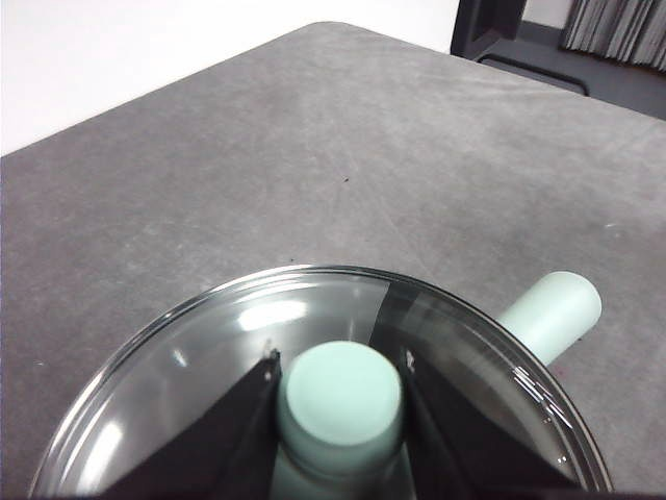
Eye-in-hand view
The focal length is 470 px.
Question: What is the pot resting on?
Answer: A grey tabletop

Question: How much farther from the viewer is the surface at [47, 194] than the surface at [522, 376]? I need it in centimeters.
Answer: about 27.7 centimeters

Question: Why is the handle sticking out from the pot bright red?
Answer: It isn't red; the handle sticking out from the pot is pale mint green.

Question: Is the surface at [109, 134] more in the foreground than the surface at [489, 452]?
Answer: no

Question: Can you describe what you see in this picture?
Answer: A round lidded pot sits on a grey surface, with dark gripper fingers around the knob at the front.

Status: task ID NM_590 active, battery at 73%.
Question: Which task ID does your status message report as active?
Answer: NM_590

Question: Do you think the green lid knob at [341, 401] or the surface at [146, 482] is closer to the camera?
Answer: the surface at [146, 482]

